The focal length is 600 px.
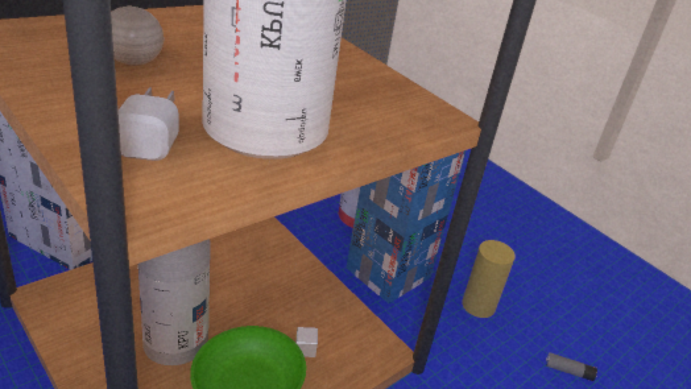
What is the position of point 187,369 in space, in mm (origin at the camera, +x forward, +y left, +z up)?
(549, 134, -151)

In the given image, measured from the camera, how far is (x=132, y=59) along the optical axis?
424 mm

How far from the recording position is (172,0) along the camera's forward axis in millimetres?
944

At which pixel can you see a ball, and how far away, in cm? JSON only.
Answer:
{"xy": [136, 36], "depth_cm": 41.4}

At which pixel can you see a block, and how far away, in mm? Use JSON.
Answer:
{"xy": [307, 340], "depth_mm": 564}

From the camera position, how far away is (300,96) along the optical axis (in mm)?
339

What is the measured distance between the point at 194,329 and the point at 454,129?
282mm

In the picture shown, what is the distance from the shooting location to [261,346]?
564 millimetres

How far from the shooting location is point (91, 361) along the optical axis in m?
0.546

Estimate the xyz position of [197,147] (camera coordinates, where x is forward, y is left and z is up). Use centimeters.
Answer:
(36.5, 8.5, 2.8)

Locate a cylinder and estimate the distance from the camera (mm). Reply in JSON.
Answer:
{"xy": [488, 278], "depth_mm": 628}

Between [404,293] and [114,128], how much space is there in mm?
474

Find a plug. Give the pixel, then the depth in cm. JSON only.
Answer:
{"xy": [148, 125], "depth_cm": 33.1}

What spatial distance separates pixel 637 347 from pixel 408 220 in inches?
12.06

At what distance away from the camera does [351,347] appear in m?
0.588

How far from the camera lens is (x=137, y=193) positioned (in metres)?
0.322

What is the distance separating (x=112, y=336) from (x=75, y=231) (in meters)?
0.352

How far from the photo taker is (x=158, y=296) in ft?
1.651
